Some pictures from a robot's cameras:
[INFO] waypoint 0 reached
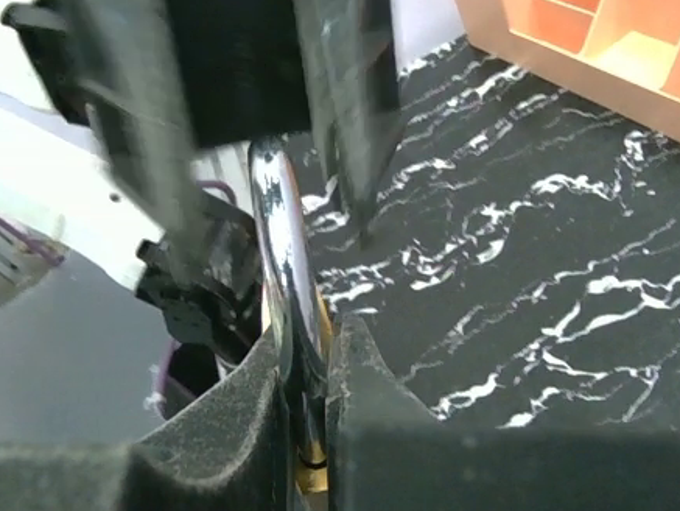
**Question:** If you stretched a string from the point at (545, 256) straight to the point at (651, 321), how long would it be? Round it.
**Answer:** 9 cm

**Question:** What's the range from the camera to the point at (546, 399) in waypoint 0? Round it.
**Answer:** 42 cm

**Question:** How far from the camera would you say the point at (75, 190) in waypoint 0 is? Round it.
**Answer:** 42 cm

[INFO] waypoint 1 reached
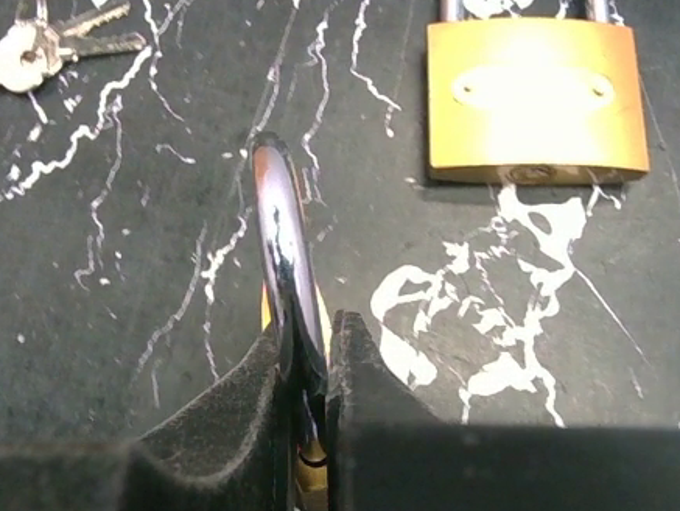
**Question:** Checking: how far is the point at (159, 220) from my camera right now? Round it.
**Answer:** 21 cm

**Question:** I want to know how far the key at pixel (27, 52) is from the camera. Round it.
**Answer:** 23 cm

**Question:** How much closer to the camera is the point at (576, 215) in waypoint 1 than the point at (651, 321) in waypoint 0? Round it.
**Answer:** 21 cm

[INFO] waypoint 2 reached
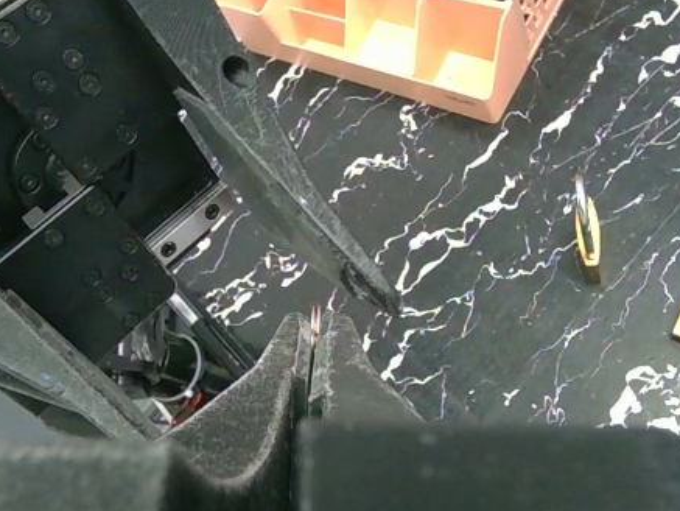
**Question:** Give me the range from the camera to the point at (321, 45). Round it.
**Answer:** 71 cm

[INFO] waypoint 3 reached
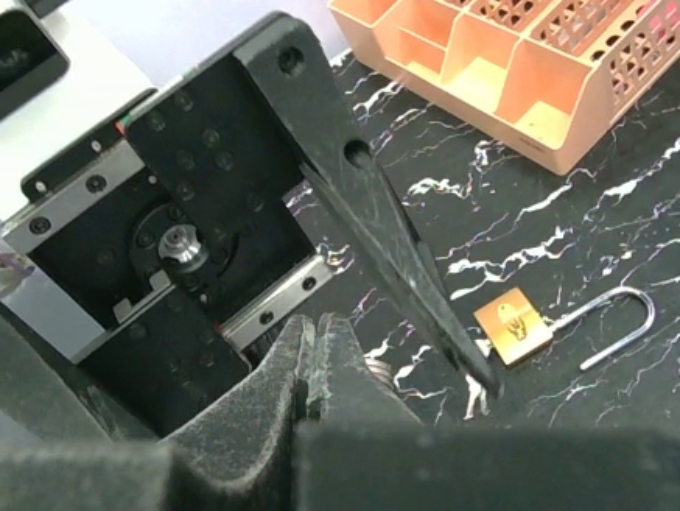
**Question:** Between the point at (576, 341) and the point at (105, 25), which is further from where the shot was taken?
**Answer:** the point at (105, 25)

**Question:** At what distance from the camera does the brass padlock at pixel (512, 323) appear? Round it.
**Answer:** 58 cm

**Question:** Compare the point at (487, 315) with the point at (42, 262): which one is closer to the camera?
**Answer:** the point at (42, 262)

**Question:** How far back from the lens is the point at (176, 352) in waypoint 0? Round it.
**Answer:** 59 cm

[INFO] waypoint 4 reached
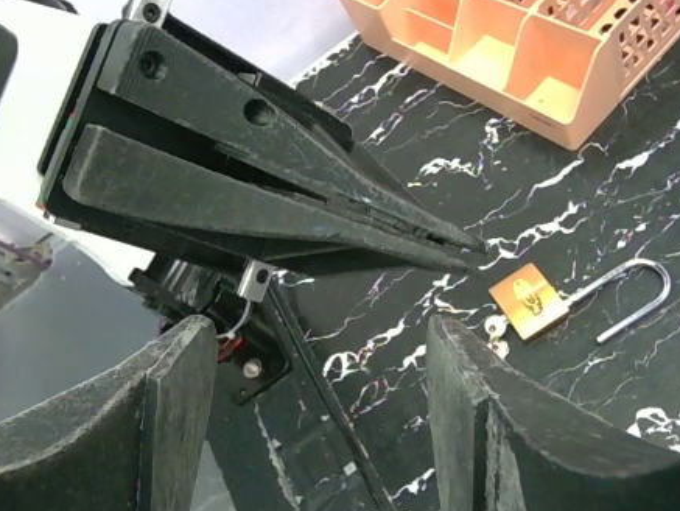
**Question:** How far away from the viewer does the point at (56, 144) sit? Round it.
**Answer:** 20 cm

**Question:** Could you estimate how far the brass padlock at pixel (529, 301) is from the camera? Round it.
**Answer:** 57 cm

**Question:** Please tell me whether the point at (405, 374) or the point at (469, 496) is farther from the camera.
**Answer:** the point at (405, 374)

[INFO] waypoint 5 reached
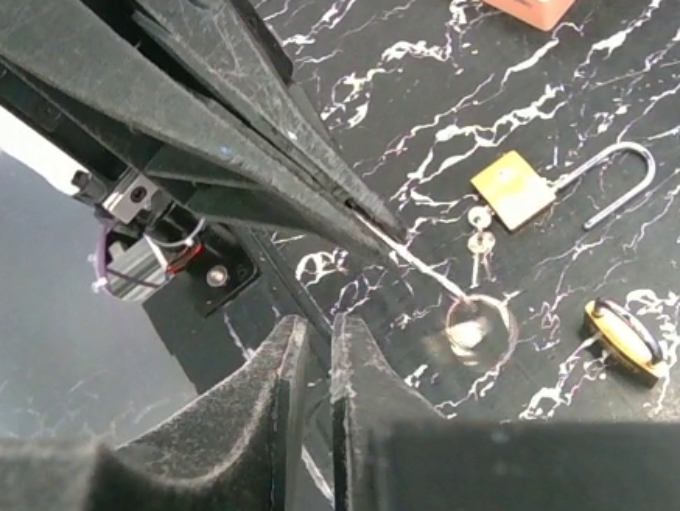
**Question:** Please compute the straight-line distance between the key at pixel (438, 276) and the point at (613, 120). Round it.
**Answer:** 20 cm

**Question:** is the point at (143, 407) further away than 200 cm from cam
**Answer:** no

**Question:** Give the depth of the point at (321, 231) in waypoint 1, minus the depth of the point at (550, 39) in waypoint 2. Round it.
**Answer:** -42 cm

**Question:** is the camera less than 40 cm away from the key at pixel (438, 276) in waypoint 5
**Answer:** no

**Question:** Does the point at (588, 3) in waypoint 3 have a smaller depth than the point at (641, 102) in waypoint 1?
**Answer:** no

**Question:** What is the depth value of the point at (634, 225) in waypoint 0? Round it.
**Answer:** 47 cm

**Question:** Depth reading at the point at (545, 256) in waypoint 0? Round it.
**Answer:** 49 cm

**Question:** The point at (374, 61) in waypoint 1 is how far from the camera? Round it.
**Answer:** 23 cm

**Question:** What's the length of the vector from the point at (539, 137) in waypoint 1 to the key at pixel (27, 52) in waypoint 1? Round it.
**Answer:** 17 cm

